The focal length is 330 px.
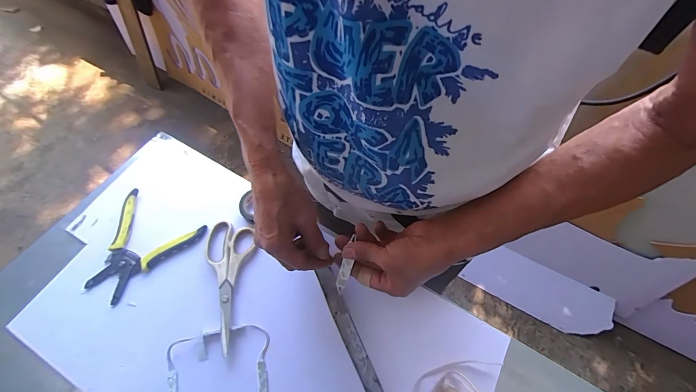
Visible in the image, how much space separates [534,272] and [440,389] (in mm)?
934

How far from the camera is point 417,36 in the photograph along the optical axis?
0.716 feet

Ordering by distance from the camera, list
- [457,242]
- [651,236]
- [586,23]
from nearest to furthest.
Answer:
[586,23], [457,242], [651,236]

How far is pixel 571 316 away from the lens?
1.133 metres

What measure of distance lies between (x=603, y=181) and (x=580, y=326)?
1122 millimetres

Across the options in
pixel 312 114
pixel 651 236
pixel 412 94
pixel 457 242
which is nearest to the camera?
pixel 412 94

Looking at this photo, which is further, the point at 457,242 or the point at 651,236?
the point at 651,236

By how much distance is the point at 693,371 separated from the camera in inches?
43.08

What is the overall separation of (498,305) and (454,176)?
3.561 feet

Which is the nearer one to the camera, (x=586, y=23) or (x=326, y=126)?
(x=586, y=23)

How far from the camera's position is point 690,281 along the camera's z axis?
37.26 inches

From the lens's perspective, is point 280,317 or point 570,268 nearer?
point 280,317

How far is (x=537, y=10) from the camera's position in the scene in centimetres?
17.6

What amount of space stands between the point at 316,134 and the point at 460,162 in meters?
0.135

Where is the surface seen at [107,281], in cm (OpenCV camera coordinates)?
(-34.8, 12.4, 47.3)

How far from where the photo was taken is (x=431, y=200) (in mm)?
323

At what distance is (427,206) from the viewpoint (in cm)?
33.6

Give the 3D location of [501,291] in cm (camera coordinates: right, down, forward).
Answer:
(56.3, 35.0, 119.7)

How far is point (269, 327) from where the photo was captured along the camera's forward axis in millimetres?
443

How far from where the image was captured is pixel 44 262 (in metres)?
0.488

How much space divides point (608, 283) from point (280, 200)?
121.2 centimetres

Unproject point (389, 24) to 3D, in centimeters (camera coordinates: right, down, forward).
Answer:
(2.7, -11.0, 21.0)

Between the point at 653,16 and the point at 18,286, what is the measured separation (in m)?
0.733
